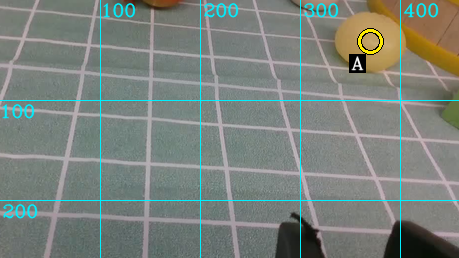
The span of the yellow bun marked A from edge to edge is 5.3 centimeters.
